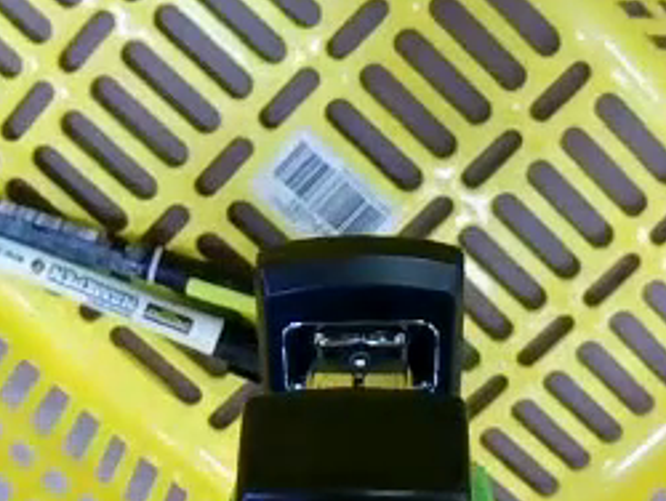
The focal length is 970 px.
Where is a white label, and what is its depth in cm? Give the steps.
Location: (310, 185)
Endpoints: (298, 227), (350, 170)
Span in the image = √((350 - 298)² + (227 - 170)²) = 77 px
Real span ≈ 2.2 cm
Depth = focal length × real span / span in the image = 970 × 2.2 / 77 = 27.7 cm
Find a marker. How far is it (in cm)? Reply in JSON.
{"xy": [222, 337], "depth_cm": 28.0}
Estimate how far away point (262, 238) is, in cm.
28.2
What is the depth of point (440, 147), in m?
0.274
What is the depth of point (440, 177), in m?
0.276
